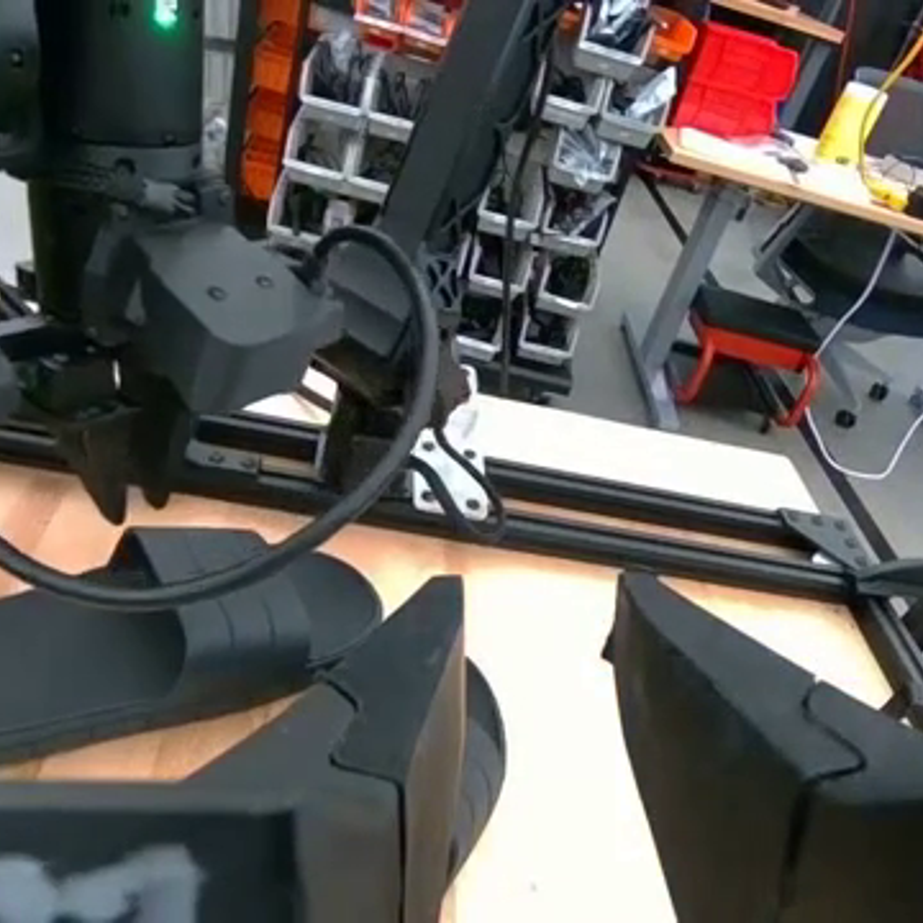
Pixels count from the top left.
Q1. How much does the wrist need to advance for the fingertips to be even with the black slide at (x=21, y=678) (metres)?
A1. That'd be 0.211 m.

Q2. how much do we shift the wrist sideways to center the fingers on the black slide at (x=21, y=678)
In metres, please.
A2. Probably 0.202 m left.

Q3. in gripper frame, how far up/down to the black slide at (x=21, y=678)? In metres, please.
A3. You'd move 0.159 m down.

